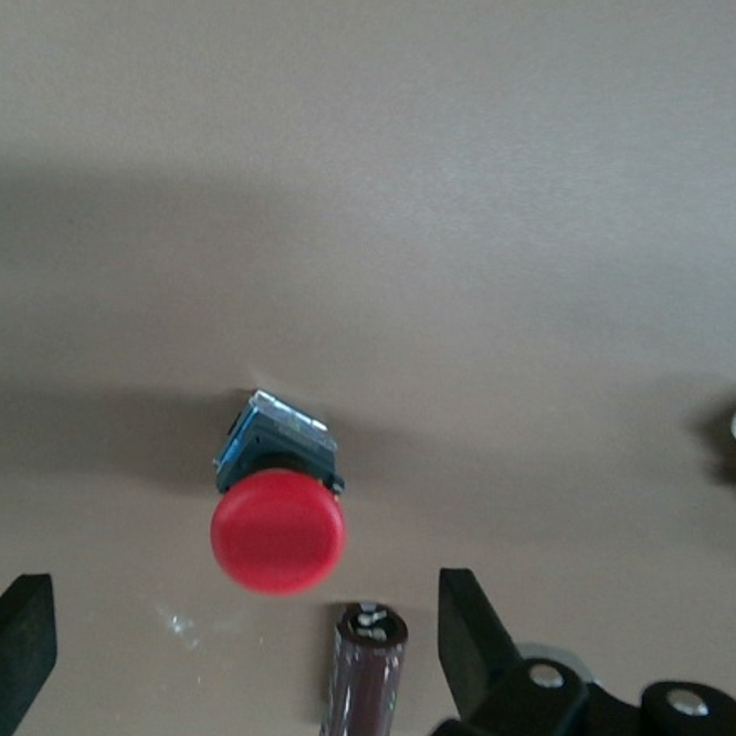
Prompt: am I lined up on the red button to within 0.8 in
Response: yes

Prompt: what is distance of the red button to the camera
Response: ~7.4 in

